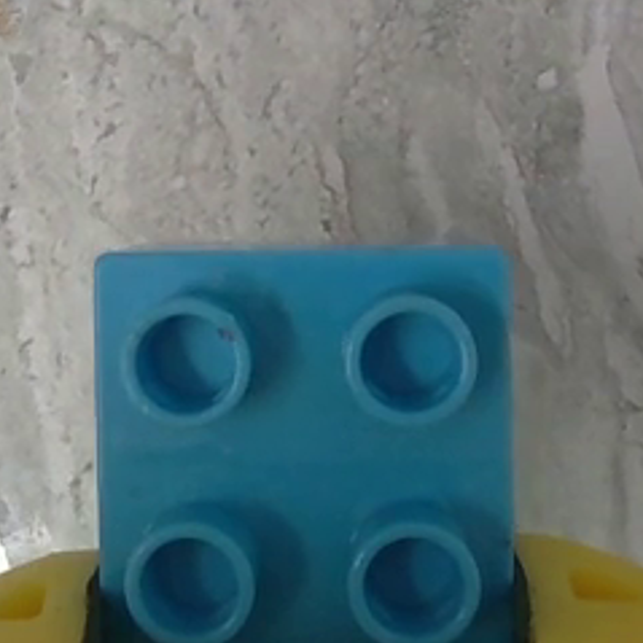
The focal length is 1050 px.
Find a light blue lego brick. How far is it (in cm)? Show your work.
Pixel: (308, 638)
Edges: (100, 547), (512, 547)
Apparent span = 512 - 100 = 412 px
Physical span ≈ 3.1 cm
Depth = focal length × physical span / apparent span = 1050 × 3.1 / 412 = 7.9 cm
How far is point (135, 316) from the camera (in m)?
0.078
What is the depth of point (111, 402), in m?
0.078
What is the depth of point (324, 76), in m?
0.140
